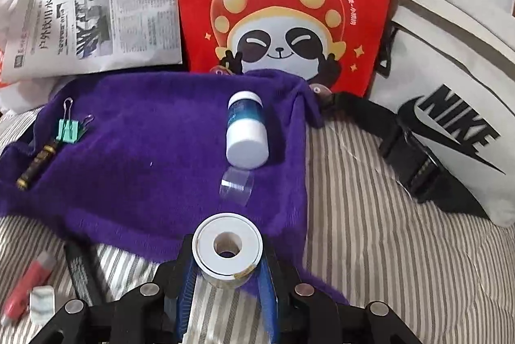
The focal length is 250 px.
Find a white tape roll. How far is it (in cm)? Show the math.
Pixel: (227, 244)
Endpoints: (205, 277), (247, 218)
Size in the image = √((247 − 205)² + (277 − 218)²) = 72 px
True size ≈ 3.1 cm
Depth = focal length × true size ÷ size in the image = 250 × 3.1 ÷ 72 = 10.8 cm
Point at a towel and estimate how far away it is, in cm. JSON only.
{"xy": [137, 185], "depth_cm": 21.8}
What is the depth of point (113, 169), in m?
0.231
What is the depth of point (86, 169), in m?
0.234
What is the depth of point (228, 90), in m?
0.276
